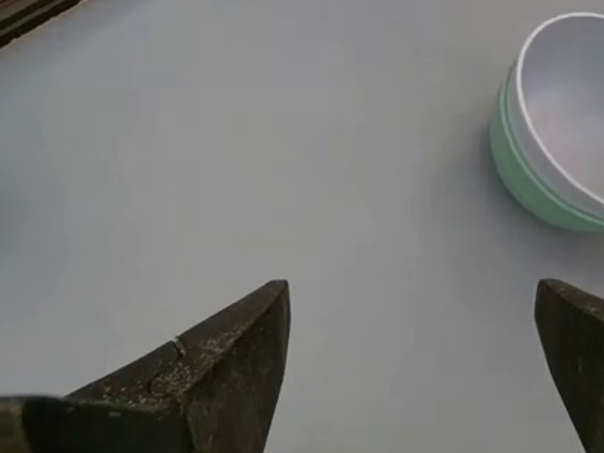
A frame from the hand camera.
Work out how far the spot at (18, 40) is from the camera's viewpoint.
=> around 36.6 centimeters
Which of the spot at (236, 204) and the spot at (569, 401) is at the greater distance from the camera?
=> the spot at (236, 204)
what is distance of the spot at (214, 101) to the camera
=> around 36.2 centimeters
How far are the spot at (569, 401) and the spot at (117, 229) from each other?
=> around 29.8 centimeters
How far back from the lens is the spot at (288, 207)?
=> around 34.2 centimeters
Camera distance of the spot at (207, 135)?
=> around 35.4 centimeters
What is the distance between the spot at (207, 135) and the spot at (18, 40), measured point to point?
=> around 14.8 centimeters
